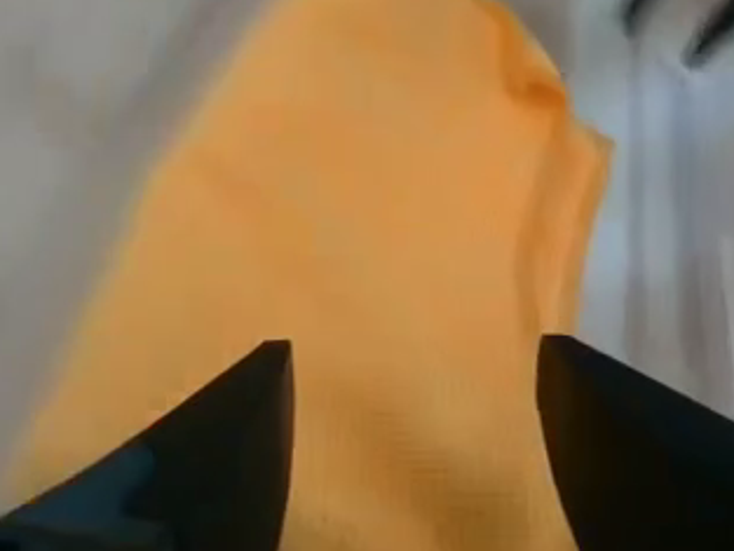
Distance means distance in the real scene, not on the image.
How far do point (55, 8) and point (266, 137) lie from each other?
6.2 cm

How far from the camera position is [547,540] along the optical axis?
0.629 ft

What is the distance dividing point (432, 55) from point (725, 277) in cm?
15.5

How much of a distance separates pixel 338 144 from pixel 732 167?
9.38 inches

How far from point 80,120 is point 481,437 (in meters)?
0.12

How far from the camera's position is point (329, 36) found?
23.2 centimetres

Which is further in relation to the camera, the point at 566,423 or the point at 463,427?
the point at 463,427

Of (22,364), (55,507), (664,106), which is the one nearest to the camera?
(55,507)

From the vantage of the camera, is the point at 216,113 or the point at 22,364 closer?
the point at 22,364

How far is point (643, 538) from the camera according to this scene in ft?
0.26

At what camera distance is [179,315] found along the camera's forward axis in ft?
0.54

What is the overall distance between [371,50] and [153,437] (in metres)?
0.19

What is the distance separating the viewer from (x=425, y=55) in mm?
253

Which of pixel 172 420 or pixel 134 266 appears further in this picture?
pixel 134 266

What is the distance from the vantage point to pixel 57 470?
5.46 inches

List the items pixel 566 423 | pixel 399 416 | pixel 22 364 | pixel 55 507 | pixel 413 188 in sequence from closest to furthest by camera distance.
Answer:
pixel 55 507, pixel 566 423, pixel 22 364, pixel 399 416, pixel 413 188

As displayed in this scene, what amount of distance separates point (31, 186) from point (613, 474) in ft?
0.43

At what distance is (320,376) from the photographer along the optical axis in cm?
17.7

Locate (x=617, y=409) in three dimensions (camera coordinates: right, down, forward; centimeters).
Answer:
(2.7, 1.4, 8.2)

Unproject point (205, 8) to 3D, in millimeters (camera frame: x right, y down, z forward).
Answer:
(-47, -77, 214)

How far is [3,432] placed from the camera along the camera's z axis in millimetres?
136

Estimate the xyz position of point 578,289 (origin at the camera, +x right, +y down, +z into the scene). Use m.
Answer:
(0.068, 0.004, 0.250)

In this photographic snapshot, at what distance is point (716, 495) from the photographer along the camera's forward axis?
65 millimetres
